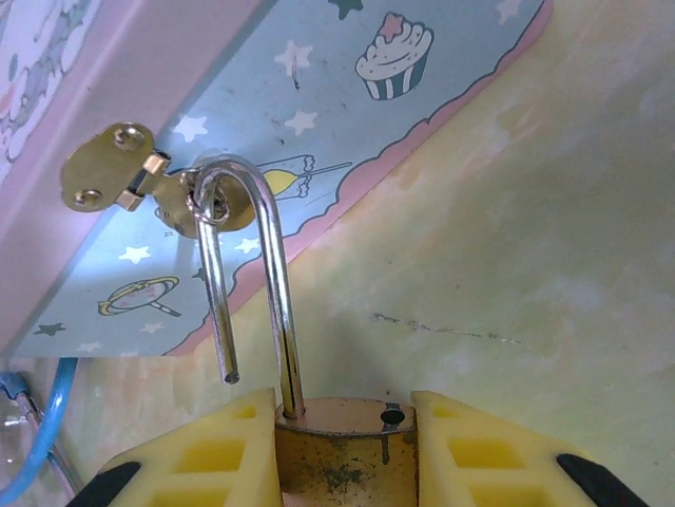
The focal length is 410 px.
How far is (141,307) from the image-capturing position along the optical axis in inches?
4.48

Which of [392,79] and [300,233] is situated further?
[300,233]

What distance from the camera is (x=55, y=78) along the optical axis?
0.230 ft

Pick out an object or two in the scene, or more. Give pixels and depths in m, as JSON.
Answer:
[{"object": "brass padlock", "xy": [338, 465], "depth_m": 0.072}]

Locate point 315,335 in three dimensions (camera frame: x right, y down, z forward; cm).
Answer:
(-0.7, 2.4, 12.1)

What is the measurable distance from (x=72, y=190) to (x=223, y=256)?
44 millimetres

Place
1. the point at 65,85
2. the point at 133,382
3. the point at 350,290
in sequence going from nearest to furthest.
the point at 65,85 → the point at 350,290 → the point at 133,382

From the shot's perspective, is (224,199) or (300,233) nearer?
(224,199)

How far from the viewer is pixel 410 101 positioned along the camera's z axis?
9.5cm

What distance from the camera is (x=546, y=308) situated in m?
0.09

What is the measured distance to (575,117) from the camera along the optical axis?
0.291 feet

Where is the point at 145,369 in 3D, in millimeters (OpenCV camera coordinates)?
(-83, 49, 173)

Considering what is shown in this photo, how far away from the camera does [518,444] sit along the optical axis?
2.63 inches

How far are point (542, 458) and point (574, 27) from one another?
0.09 metres

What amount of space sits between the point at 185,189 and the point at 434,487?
6.8 cm

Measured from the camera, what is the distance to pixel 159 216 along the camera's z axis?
0.286 ft

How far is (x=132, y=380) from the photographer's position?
0.581 ft

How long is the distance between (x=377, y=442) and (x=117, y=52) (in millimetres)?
75
